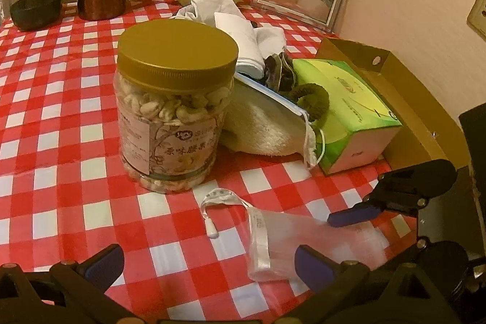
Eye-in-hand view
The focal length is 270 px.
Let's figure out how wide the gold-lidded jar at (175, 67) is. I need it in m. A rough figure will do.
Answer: 0.09
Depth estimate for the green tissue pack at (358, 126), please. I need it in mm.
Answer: 236
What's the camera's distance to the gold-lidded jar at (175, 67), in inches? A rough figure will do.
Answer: 6
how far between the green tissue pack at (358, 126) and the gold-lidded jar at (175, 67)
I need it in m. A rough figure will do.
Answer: 0.19
